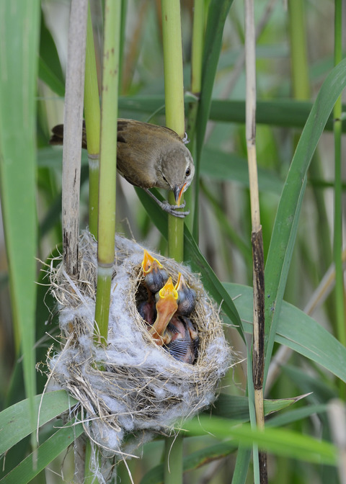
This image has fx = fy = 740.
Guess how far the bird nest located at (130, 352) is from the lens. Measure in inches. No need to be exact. ~19 in
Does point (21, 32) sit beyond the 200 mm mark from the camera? Yes
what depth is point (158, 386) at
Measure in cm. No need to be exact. ~47 cm
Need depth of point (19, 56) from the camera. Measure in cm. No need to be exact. ~32 cm
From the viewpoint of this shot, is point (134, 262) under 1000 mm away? Yes
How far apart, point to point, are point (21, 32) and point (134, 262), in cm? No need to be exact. ~26 cm
